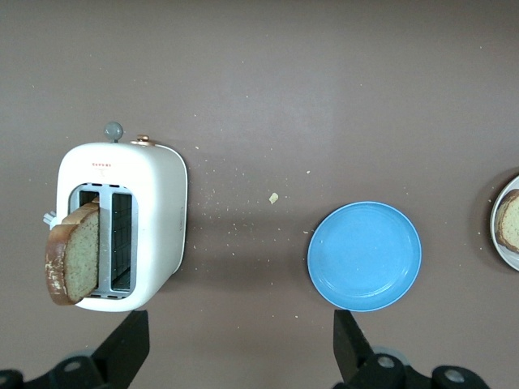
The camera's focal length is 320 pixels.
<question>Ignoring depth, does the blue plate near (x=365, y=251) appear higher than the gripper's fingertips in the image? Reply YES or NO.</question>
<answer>YES</answer>
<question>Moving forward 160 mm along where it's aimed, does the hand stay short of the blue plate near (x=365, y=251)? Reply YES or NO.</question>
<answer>YES</answer>
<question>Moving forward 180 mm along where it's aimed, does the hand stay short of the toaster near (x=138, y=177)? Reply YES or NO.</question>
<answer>YES</answer>
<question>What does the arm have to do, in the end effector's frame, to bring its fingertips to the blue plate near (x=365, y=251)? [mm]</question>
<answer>193 mm right; 68 mm down; 389 mm forward</answer>
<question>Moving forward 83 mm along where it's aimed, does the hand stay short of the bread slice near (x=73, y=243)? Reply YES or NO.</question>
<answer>YES</answer>
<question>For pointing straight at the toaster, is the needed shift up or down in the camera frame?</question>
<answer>up</answer>
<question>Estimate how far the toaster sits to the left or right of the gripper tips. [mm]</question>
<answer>143 mm left</answer>
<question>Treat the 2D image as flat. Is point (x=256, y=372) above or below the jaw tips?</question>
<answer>below</answer>
